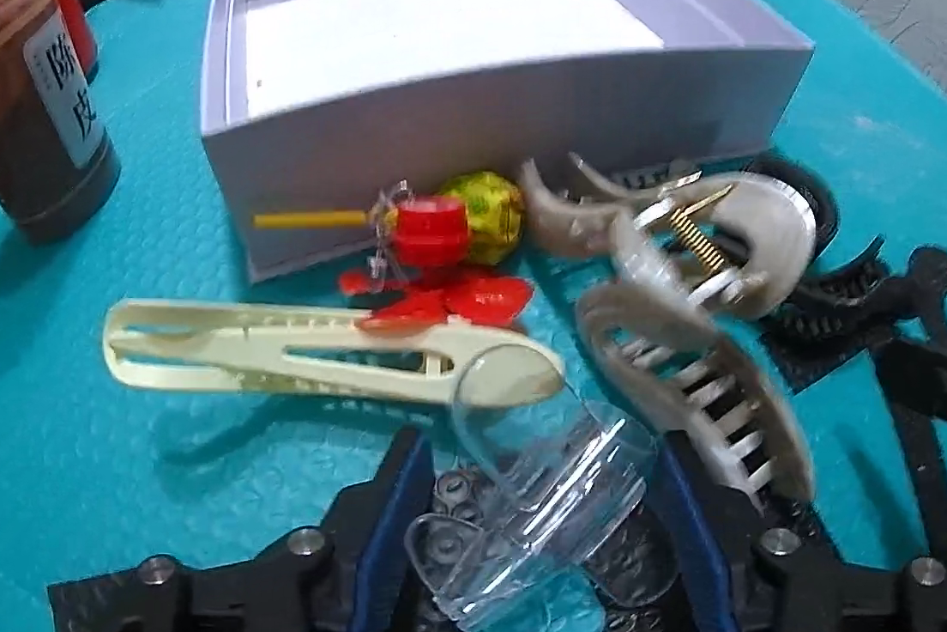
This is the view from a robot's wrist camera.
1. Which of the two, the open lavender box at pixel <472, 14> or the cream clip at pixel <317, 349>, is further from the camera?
The open lavender box
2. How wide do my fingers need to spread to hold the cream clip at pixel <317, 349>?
0.8 inches
